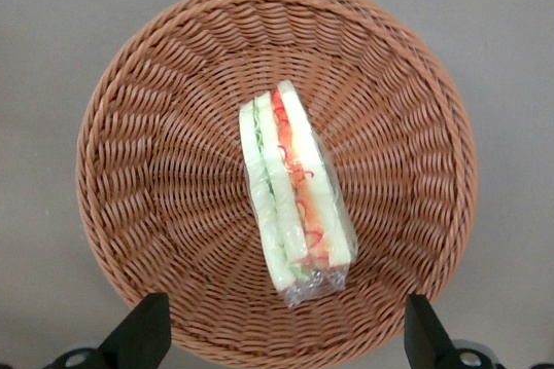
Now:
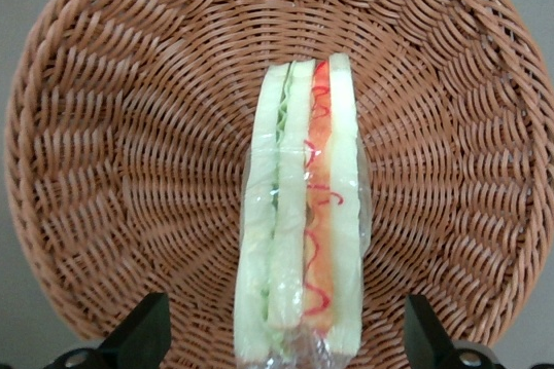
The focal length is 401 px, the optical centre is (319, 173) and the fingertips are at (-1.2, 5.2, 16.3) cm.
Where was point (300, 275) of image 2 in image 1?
[299, 226]
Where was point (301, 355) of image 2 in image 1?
[315, 272]
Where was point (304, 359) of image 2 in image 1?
[318, 275]
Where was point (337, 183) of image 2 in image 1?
[306, 164]
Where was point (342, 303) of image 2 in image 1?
[330, 234]
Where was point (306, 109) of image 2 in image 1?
[273, 125]
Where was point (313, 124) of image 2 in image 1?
[280, 133]
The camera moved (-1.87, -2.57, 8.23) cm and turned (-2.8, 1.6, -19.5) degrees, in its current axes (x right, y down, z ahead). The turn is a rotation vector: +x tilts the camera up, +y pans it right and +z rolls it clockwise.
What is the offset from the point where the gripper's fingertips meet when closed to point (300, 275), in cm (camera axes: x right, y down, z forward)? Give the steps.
Match in image 1: (299, 226)
Lens distortion: small
Corrected for the turn = (299, 226) rotated by (2.8, -1.6, 19.5) degrees = (275, 195)
Parallax in y = 195 - 275 = -80 px
Pixels from centre = 195 - 173 = 22 px
Depth = (focal length * move down - pixels from centre * move ahead) / parallax = (401 * (-2.57) - 22 * 8.23) / (-80) = (-1030.57 - 181.06) / (-80) = -1211.63 / (-80) = 15.1 cm
Right of the camera = (x - centre x) * depth / focal length = (300 - 319) * 15.1 / 401 = -0.7 cm
Down from the camera = (y - centre y) * depth / focal length = (275 - 173) * 15.1 / 401 = 3.8 cm
From the fingertips = (right, down, depth) - fingertips = (-0.7, 3.8, 15.1) - (-1.2, 5.2, 16.3) = (0.5, -1.4, -1.2) cm
Between the fingers? maybe
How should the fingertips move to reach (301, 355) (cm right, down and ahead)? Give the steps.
Match in image 1: (315, 272)
Lens distortion: small
Corrected for the turn = (315, 272) rotated by (2.8, -1.6, 19.5) degrees = (275, 243)
Parallax in y = 243 - 355 = -112 px
Pixels from centre = 243 - 173 = 70 px
Depth = (focal length * move down - pixels from centre * move ahead) / parallax = (401 * (-2.57) - 70 * 8.23) / (-112) = (-1030.57 - 576.1) / (-112) = -1606.67 / (-112) = 14.3 cm
Right of the camera = (x - centre x) * depth / focal length = (301 - 319) * 14.3 / 401 = -0.6 cm
Down from the camera = (y - centre y) * depth / focal length = (355 - 173) * 14.3 / 401 = 6.5 cm
From the fingertips = (right, down, depth) - fingertips = (-0.6, 6.5, 14.3) - (-1.2, 5.2, 16.3) = (0.6, 1.3, -2.0) cm
Between the fingers? maybe
